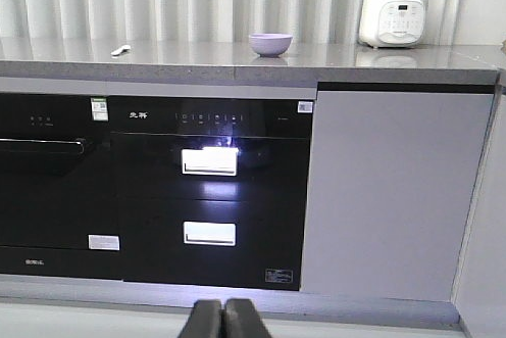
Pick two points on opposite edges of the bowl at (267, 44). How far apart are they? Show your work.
Physical span ≈ 11.4 cm
Edges: (250, 44), (289, 44)
Span in pixels = 289 − 250 = 39 px
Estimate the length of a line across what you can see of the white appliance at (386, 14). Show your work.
Physical span ≈ 20.8 cm
Edges: (361, 14), (425, 14)
Span in pixels = 425 − 361 = 64 px
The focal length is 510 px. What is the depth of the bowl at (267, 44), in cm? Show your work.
Distance = focal length × physical span / span in pixels = 510 × 11.4 / 39 = 149.1 cm
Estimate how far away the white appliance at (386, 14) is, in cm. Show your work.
Distance = focal length × physical span / span in pixels = 510 × 20.8 / 64 = 165.8 cm
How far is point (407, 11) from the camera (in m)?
1.649
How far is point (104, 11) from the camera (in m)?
1.990
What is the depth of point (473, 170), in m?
1.419
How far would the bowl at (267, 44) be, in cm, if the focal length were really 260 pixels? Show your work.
Distance = focal length × physical span / span in pixels = 260 × 11.4 / 39 = 76.0 cm
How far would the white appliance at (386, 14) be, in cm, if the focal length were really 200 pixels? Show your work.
Distance = focal length × physical span / span in pixels = 200 × 20.8 / 64 = 65.0 cm
